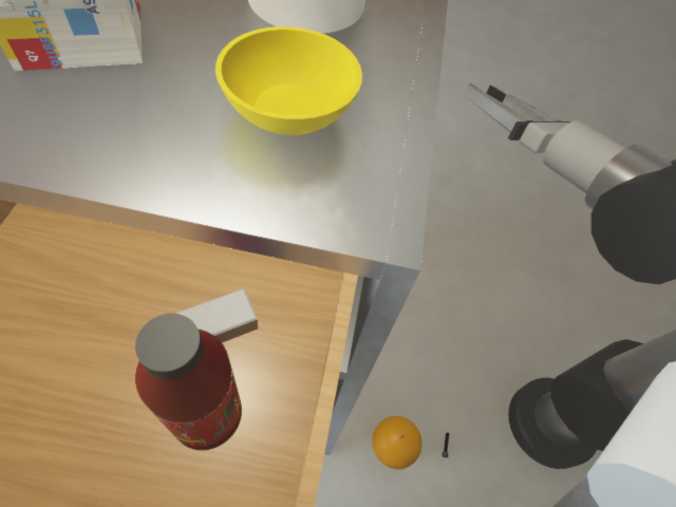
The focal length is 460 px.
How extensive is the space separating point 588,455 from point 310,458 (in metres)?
0.62

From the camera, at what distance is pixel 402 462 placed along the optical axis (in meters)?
0.63

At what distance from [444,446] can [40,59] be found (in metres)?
0.67

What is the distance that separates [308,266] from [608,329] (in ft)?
2.19

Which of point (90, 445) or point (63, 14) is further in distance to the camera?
point (90, 445)

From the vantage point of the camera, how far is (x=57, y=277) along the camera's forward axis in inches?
15.30

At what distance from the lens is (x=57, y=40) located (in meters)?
0.27

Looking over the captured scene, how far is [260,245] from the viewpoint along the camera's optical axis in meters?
0.24

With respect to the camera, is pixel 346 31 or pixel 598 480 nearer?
pixel 598 480

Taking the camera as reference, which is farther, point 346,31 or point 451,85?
point 451,85

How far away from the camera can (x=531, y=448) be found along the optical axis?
67.4 centimetres

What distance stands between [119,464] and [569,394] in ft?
1.67

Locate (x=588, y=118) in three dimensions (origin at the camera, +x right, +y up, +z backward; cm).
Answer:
(62.0, 33.3, -114.7)

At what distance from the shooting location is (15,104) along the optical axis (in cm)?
26.4

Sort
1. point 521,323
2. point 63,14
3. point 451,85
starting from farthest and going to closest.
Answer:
point 451,85 > point 521,323 > point 63,14

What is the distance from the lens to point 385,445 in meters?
0.63

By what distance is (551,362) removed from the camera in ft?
2.57

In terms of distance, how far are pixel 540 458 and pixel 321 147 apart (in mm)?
623

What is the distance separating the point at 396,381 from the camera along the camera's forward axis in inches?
29.06

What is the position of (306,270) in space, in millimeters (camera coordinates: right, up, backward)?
(-28, -16, -416)

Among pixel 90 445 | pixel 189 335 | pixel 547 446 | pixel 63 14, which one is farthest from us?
pixel 547 446

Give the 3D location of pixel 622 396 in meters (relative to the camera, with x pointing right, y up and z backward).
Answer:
(0.320, -0.161, -0.522)

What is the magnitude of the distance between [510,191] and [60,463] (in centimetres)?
91.3
